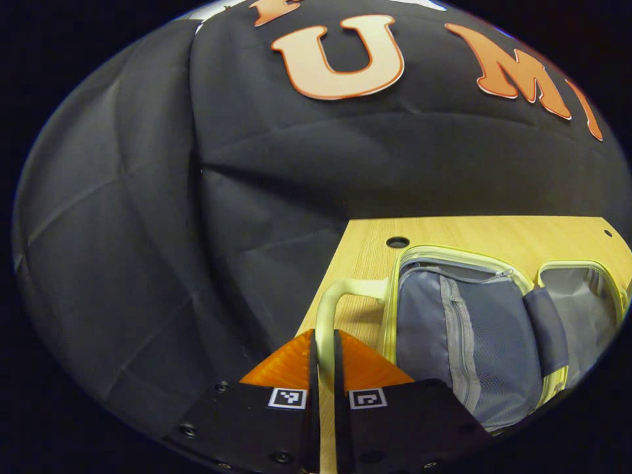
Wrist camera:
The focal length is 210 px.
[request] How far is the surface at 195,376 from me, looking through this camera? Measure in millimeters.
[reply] Maybe 459 millimeters.
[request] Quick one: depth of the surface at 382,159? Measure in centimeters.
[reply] 47.3 centimeters or so.
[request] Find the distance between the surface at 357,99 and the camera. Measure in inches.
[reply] 15.2 inches, roughly.
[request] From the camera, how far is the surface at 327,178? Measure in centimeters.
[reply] Depth: 54.9 centimeters.
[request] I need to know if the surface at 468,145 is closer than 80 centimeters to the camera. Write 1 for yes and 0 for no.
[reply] 1
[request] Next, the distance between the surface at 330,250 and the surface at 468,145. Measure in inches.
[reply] About 21.0 inches apart.
